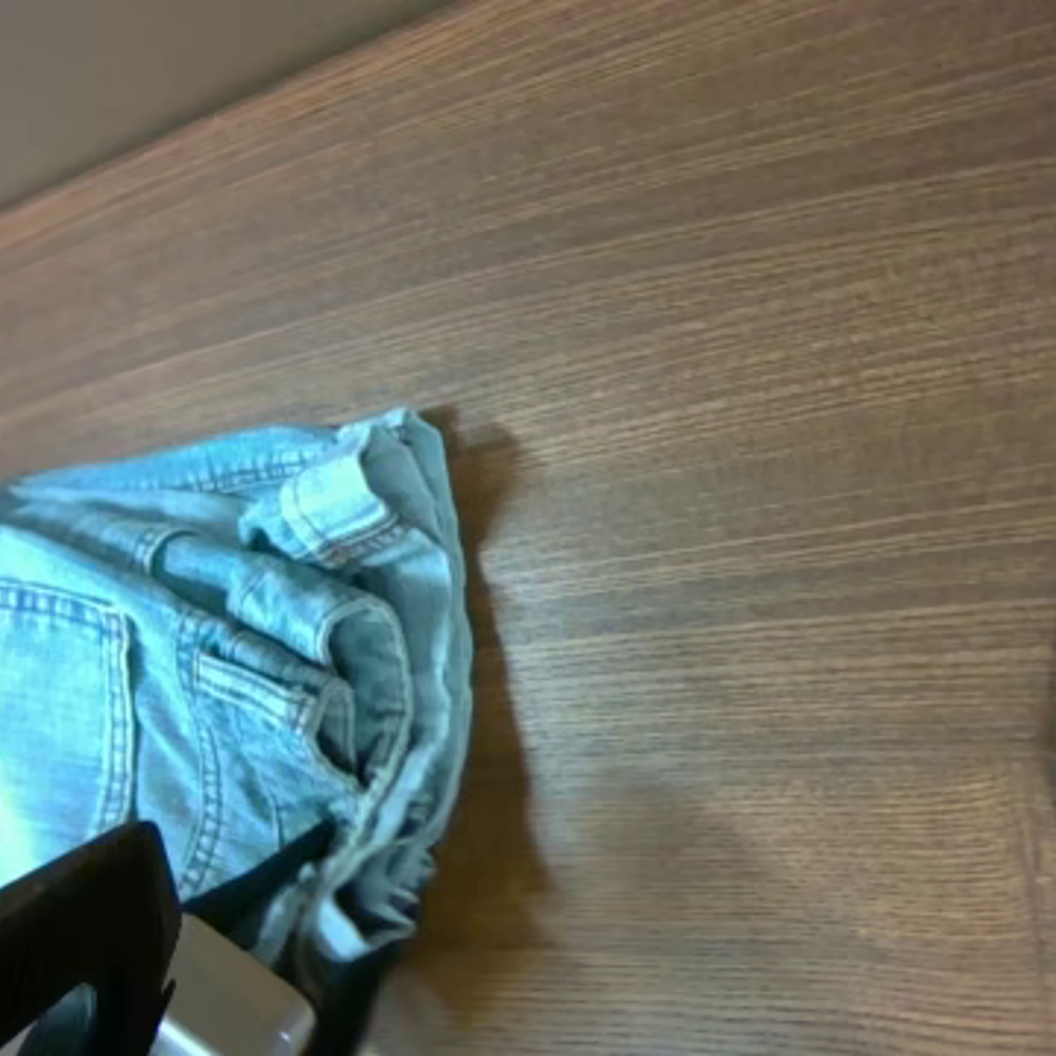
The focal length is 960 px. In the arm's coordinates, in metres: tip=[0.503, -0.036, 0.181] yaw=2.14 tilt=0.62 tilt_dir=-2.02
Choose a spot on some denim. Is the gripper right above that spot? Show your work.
Denim: at (186, 632)
Where the gripper would land: (885, 701)
Offset right in the picture ≈ -0.215 m
Offset up in the picture ≈ 0.016 m
Picture right, in the arm's axes = (cos(yaw), sin(yaw)) = (cos(2.14), sin(2.14)) = (-0.539, 0.842)
Picture up, in the arm's axes = (-sin(yaw), cos(yaw)) = (-0.842, -0.539)
Move = offset right × picture right + offset up × picture up = -0.215 × (-0.539, 0.842) + 0.016 × (-0.842, -0.539) = (0.102, -0.190) m
New position = tip + move = (0.503, -0.036) + (0.102, -0.190) = (0.605, -0.226) m
Length of the move = √(0.102² + (-0.190)²) = 0.216 m
Lined up (within 0.02 m)? 0.216 ≥ 0.02, so no
